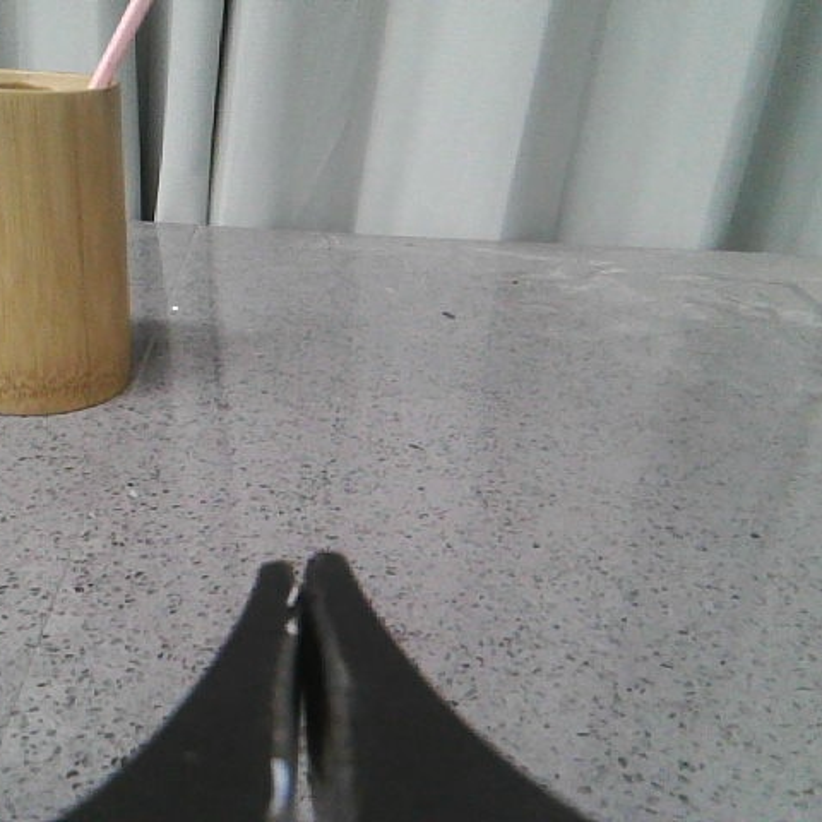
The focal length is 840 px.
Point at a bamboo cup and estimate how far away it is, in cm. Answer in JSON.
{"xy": [23, 237], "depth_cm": 31.3}
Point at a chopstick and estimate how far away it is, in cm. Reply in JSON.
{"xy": [119, 41], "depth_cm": 33.8}
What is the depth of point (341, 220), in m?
0.704
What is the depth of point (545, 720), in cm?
21.5
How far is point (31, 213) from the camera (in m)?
0.310
